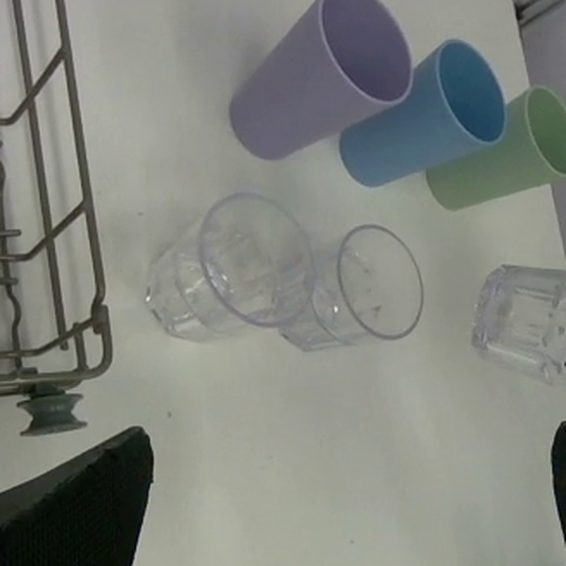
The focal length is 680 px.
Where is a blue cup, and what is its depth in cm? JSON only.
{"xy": [440, 119], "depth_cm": 50.9}
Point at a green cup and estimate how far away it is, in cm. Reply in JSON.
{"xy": [534, 118], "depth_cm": 63.7}
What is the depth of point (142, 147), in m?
0.466
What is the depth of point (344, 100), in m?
0.447
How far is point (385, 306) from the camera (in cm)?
49.5
